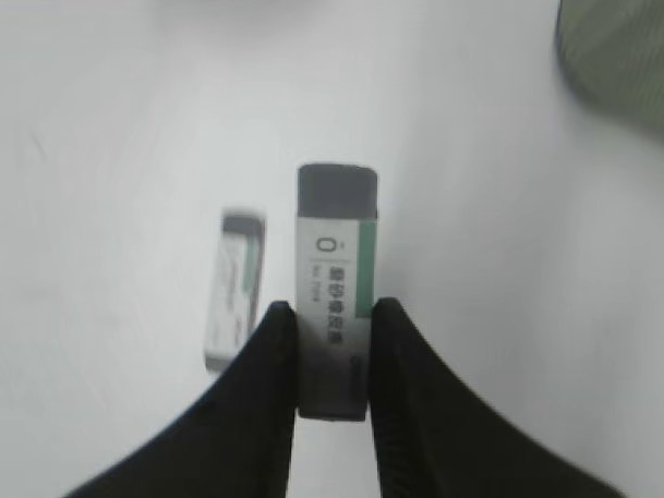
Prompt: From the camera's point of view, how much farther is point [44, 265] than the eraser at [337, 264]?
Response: Approx. 11.4 cm

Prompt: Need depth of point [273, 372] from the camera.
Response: Approx. 8.8 cm

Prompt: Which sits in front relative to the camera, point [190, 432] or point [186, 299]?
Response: Point [190, 432]

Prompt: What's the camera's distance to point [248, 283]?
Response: Approx. 21.9 cm

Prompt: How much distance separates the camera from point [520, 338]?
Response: Approx. 22.2 cm

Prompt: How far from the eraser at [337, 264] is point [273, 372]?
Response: Approx. 2.5 cm

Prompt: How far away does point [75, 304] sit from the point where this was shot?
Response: Approx. 21.9 cm

